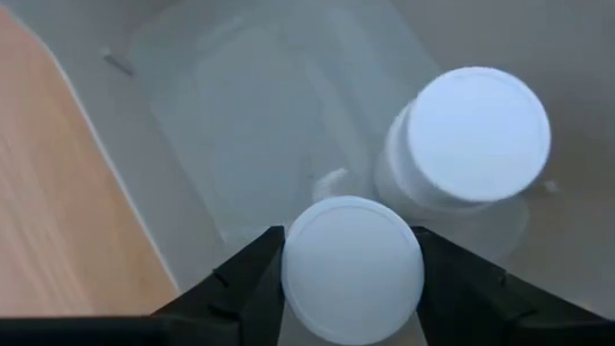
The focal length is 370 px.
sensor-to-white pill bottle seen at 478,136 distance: 9.4cm
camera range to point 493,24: 13.8cm
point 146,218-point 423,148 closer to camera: point 423,148
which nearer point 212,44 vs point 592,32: point 592,32
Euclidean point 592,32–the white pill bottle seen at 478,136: 4.9cm
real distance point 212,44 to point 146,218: 8.8cm
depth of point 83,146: 17.6cm
